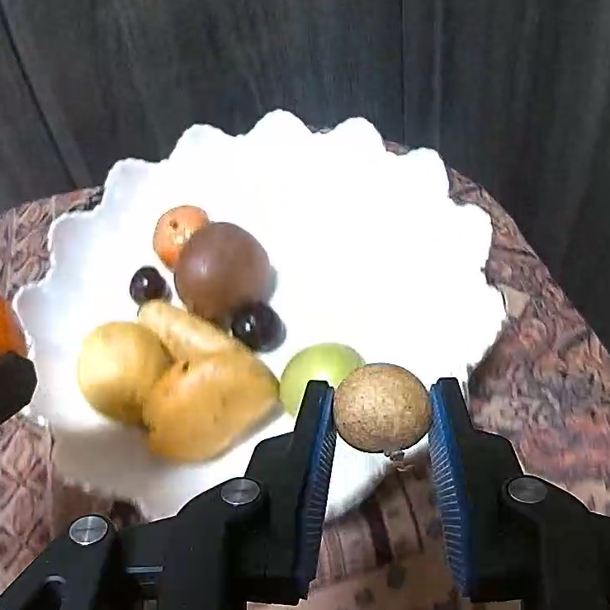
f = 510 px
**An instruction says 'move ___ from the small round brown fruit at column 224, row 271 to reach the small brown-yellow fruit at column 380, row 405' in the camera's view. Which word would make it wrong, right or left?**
Left

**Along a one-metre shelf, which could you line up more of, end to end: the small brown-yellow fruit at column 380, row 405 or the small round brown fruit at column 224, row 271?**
The small brown-yellow fruit

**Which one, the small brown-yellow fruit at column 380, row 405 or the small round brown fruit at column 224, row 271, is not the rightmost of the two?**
The small round brown fruit

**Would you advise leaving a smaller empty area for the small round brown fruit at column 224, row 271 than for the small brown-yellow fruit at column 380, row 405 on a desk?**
No

